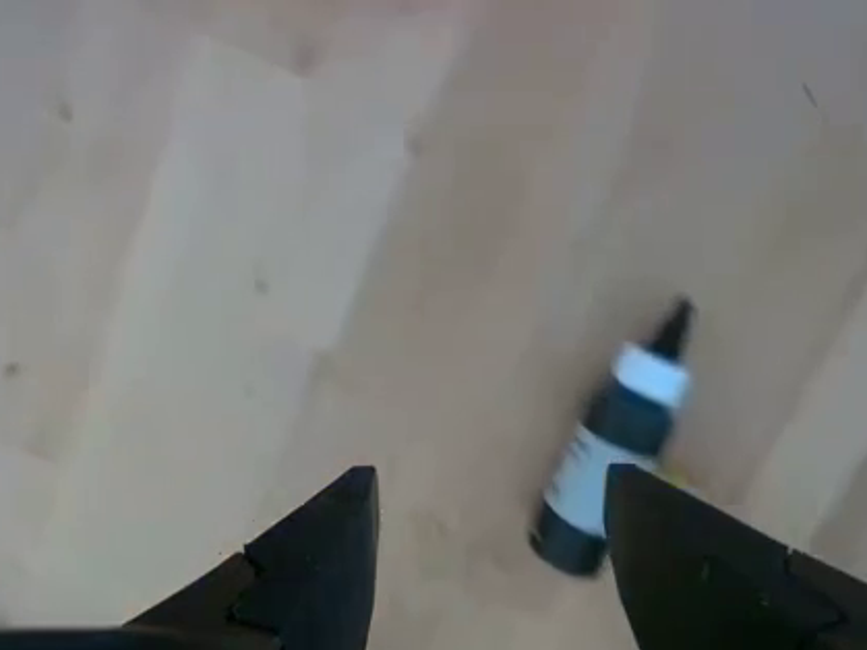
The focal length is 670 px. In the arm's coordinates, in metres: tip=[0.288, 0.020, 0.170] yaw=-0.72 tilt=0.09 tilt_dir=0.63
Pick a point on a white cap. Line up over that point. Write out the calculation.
White cap: at (656, 377)
Going straight down, the gripper lands at: (443, 309)
Offset right in the picture ≈ 0.081 m
Offset up in the picture ≈ -0.023 m
Picture right, in the arm's axes = (cos(yaw), sin(yaw)) = (cos(-0.72), sin(-0.72)) = (0.752, -0.659)
Picture up, in the arm's axes = (-sin(yaw), cos(yaw)) = (0.659, 0.752)
Move = offset right · picture right + offset up · picture up = 0.081 · (0.752, -0.659) + (-0.023) · (0.659, 0.752) = (0.046, -0.071) m
New position = tip + move = (0.288, 0.020) + (0.046, -0.071) = (0.334, -0.051) m
Length of the move = √(0.046² + (-0.071)²) = 0.085 m
Lined up already (within 0.02 m)? 0.085 ≥ 0.02, so no
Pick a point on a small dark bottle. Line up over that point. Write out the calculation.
Small dark bottle: at (623, 429)
Going straight down, the gripper lands at: (443, 309)
Offset right in the picture ≈ 0.069 m
Offset up in the picture ≈ -0.043 m
Picture right, in the arm's axes = (cos(yaw), sin(yaw)) = (cos(-0.72), sin(-0.72)) = (0.752, -0.659)
Picture up, in the arm's axes = (-sin(yaw), cos(yaw)) = (0.659, 0.752)
Move = offset right · picture right + offset up · picture up = 0.069 · (0.752, -0.659) + (-0.043) · (0.659, 0.752) = (0.024, -0.078) m
New position = tip + move = (0.288, 0.020) + (0.024, -0.078) = (0.312, -0.058) m
Length of the move = √(0.024² + (-0.078)²) = 0.082 m
Lined up already (within 0.02 m)? 0.082 ≥ 0.02, so no
